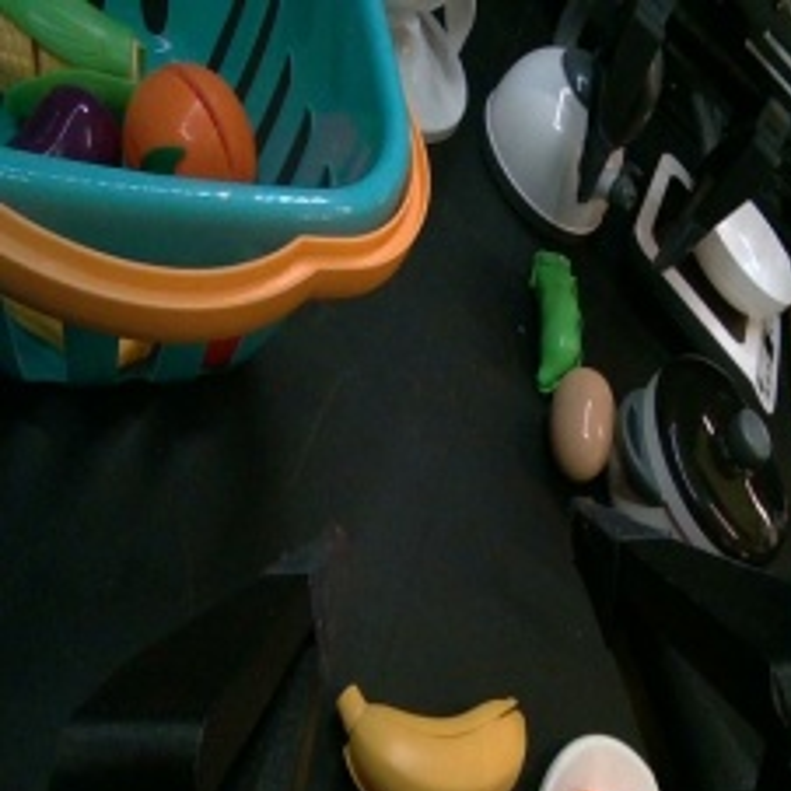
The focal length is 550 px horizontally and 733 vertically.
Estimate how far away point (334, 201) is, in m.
0.168
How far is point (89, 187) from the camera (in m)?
0.130
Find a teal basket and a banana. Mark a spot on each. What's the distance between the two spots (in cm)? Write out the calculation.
Teal basket: pixel (253, 211), depth ≈ 15.2 cm
Banana: pixel (435, 754), depth ≈ 23.8 cm
Difference in the image plane ≈ 15.7 cm
Depth difference = 23.8 − 15.2 = 8.6 cm
Distance = √(difference in the image plane² + depth difference²) = √(15.7² + 8.6²) = 17.9 cm
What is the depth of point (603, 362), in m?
0.436
